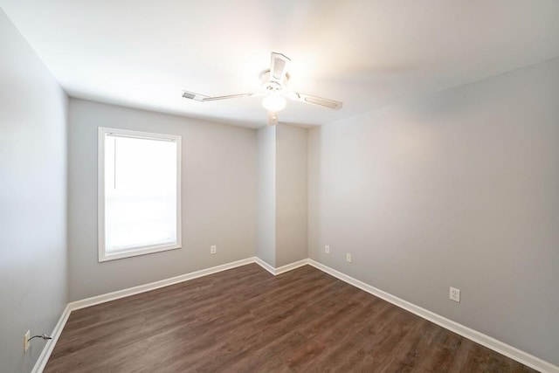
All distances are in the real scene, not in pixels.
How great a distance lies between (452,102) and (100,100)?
3849 millimetres

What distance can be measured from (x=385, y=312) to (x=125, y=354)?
258 cm

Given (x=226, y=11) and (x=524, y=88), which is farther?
(x=524, y=88)

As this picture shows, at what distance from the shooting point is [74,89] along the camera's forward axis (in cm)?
212

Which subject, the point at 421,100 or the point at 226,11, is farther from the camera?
the point at 421,100

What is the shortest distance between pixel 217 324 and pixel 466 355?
226 cm

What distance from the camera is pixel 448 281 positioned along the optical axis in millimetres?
2092

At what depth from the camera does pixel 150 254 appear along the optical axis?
280 centimetres

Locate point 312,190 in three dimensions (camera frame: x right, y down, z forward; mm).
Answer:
(577, 77, 3627)

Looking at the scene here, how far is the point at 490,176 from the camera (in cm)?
185

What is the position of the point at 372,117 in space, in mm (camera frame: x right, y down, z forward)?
(1237, -918, 2740)

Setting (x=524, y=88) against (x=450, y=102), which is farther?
(x=450, y=102)

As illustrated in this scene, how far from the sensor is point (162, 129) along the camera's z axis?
113 inches

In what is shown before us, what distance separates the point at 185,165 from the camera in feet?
10.0

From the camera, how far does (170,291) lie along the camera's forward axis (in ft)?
9.02

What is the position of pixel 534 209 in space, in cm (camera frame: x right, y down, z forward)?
(205, 18, 166)

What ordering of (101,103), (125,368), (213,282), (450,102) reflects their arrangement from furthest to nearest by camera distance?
1. (213,282)
2. (101,103)
3. (450,102)
4. (125,368)

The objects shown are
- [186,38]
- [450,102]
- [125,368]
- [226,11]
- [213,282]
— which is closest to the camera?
[226,11]

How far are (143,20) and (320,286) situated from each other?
10.6ft

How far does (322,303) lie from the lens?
250cm

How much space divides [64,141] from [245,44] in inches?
87.7

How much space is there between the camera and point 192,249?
10.2 ft

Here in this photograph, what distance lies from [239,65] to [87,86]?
5.33ft
